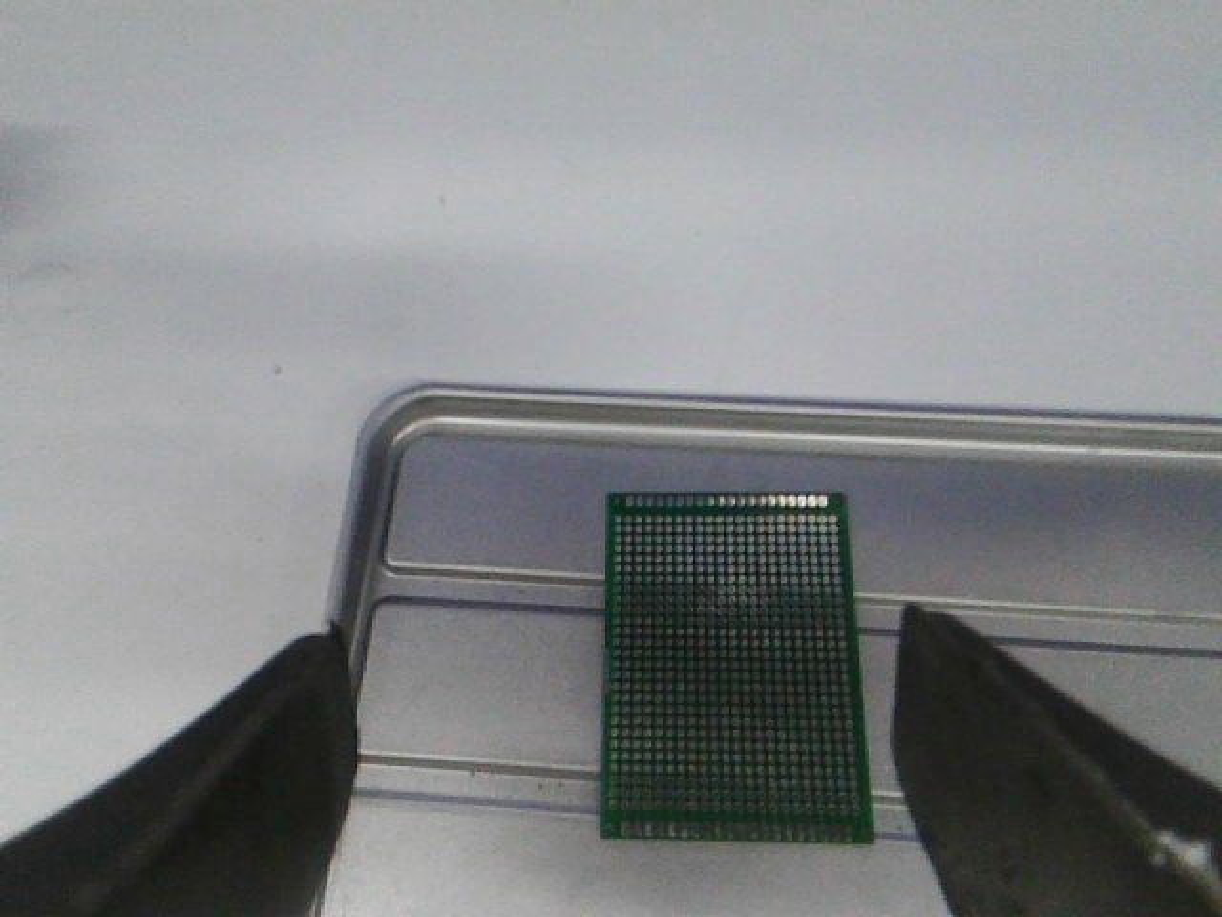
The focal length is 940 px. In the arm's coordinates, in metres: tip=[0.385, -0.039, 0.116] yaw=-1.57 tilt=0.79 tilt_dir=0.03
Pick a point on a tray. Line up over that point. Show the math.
Tray: at (1066, 533)
Spot straight below the gripper: (647, 776)
Gap right in the picture ~ 0.105 m
Gap up in the picture ~ 0.055 m
Picture right, in the arm's axes = (cos(yaw), sin(yaw)) = (cos(-1.57), sin(-1.57)) = (0.001, -1.000)
Picture up, in the arm's axes = (-sin(yaw), cos(yaw)) = (1.000, 0.001)
Move = gap right * picture right + gap up * picture up = 0.105 * (0.001, -1.000) + 0.055 * (1.000, 0.001) = (0.055, -0.105) m
New position = tip + move = (0.385, -0.039) + (0.055, -0.105) = (0.440, -0.144) m
Distance to move = sqrt(0.055**2 + (-0.105)**2) = 0.119 m
Lined up before the move (within 0.02 m)? 0.119 >= 0.02, so no
